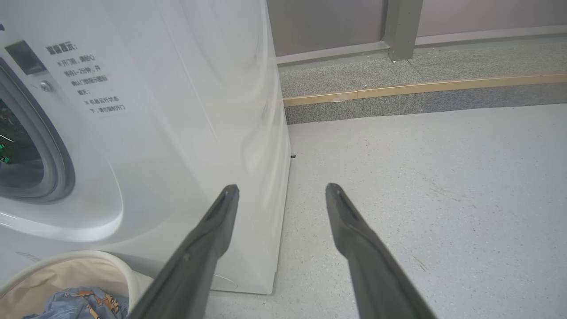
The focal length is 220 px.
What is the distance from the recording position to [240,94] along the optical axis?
299mm

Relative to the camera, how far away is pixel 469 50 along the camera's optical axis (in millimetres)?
885

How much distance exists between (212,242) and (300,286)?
1.462 feet

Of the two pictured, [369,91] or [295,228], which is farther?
[369,91]

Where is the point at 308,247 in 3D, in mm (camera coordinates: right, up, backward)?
(61, -210, -510)

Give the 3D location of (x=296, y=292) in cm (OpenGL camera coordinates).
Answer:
(2.9, -27.5, -44.1)

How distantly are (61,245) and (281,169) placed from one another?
1.485 feet

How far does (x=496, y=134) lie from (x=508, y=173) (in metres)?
0.177

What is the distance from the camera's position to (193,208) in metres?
0.226

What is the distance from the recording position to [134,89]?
140mm

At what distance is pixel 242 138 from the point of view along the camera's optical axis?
30.0 centimetres

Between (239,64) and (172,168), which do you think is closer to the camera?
(172,168)

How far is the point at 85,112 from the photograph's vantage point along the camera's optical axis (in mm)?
155

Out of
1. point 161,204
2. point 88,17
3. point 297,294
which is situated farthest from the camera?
point 297,294

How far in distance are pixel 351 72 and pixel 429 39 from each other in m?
0.378

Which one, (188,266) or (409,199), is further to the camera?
(409,199)

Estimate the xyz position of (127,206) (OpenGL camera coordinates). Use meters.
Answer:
(-0.169, -0.054, -0.235)

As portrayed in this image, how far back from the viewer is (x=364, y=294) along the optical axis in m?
0.066

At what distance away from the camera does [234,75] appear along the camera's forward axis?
0.923 feet

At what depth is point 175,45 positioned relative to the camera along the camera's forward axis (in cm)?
16.6

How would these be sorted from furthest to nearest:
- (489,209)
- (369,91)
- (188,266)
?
1. (369,91)
2. (489,209)
3. (188,266)

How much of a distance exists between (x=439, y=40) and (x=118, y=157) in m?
1.192

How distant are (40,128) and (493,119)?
1110mm
